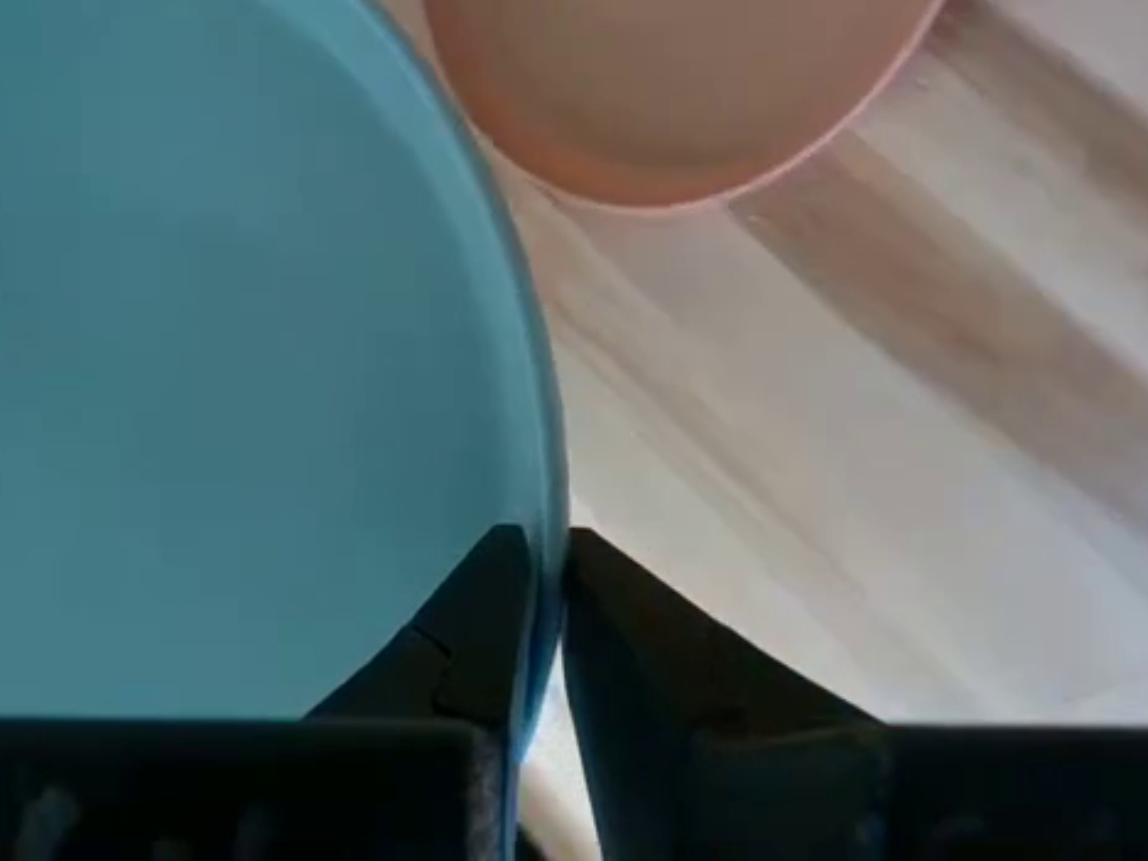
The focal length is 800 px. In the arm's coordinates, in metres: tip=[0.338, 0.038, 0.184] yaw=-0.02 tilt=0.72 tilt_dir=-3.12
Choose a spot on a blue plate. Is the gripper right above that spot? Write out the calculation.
Blue plate: pixel (121, 391)
Going straight down, the gripper lands at: (927, 314)
Offset right in the picture ≈ -0.080 m
Offset up in the picture ≈ 0.012 m (as if seen from straight overhead; perspective puts the point's pixel below the landing spot)
Picture right, in the arm's axes = (cos(yaw), sin(yaw)) = (cos(-0.02), sin(-0.02)) = (1.000, -0.020)
Picture up, in the arm's axes = (-sin(yaw), cos(yaw)) = (0.020, 1.000)
Move = offset right × picture right + offset up × picture up = -0.080 × (1.000, -0.020) + 0.012 × (0.020, 1.000) = (-0.080, 0.014) m
New position = tip + move = (0.338, 0.038) + (-0.080, 0.014) = (0.258, 0.052) m
Length of the move = √((-0.080)² + 0.014²) = 0.081 m
Lined up (within 0.02 m)? 0.081 ≥ 0.02, so no
